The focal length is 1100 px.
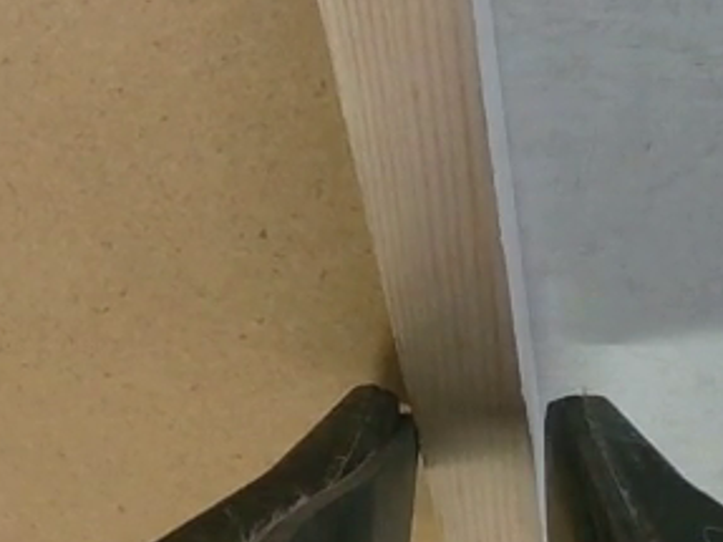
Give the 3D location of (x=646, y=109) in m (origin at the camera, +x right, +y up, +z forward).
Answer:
(0.036, 0.020, 0.134)

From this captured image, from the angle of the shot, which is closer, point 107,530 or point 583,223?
point 583,223

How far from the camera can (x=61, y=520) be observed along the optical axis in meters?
0.190

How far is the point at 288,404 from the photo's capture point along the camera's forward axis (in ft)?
0.545

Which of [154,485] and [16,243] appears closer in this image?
[16,243]

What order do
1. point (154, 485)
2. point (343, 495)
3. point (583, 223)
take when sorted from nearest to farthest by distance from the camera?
1. point (343, 495)
2. point (583, 223)
3. point (154, 485)

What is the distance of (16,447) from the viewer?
0.181 meters

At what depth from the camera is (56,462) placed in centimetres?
18.2

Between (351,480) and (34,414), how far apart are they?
0.086m

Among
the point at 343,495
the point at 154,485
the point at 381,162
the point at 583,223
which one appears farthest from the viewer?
the point at 154,485

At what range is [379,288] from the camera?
14.9 cm

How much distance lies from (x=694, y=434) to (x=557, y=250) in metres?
0.043

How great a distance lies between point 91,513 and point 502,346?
8.6 cm

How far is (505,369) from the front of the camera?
140 mm

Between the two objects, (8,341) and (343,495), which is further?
(8,341)

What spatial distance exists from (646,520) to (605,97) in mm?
61

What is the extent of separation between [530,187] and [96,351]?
0.224 feet

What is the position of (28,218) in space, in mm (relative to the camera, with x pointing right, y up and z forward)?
(-44, 7, 152)

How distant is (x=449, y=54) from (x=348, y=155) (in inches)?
0.99

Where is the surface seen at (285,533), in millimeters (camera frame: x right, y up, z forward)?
(-6, -22, 91)

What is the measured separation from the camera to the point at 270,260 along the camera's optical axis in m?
0.150

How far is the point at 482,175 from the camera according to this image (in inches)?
4.86

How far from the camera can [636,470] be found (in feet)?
0.346
